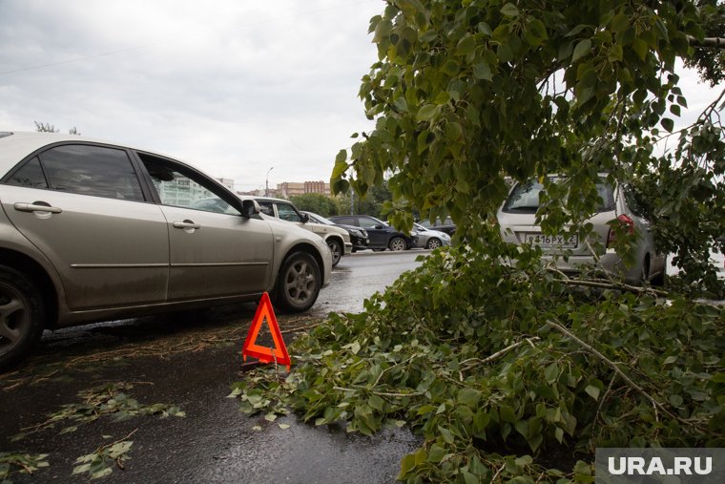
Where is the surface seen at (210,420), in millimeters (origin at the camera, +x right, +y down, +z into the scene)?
(-802, 940, 2410)

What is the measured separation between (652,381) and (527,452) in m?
0.65

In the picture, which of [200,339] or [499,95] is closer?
[499,95]

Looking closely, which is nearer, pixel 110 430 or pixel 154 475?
pixel 154 475

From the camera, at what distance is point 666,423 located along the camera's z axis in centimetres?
193

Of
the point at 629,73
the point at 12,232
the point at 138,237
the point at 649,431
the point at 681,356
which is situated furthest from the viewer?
the point at 138,237

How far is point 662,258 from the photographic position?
22.6ft

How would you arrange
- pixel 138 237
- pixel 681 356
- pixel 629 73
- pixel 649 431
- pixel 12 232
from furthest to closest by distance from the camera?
pixel 138 237
pixel 12 232
pixel 681 356
pixel 649 431
pixel 629 73

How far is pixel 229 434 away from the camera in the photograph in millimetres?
2252

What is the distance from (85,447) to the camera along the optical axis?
211cm

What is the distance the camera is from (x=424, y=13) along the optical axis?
4.97 feet

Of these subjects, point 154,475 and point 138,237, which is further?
point 138,237

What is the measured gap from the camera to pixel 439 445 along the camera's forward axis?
183cm

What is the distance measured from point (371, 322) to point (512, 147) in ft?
6.19

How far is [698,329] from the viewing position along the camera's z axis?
228cm

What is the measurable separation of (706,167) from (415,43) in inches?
88.7

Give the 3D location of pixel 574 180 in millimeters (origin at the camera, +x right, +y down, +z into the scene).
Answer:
(1284, -369, 2766)

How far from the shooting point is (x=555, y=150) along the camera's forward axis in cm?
258

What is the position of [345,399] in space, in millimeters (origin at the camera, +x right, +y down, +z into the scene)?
(-88, 826, 2398)

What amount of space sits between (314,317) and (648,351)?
3.36 meters

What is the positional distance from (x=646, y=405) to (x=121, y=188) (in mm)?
3865

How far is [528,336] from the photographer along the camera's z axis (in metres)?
2.88

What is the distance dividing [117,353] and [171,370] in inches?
27.4
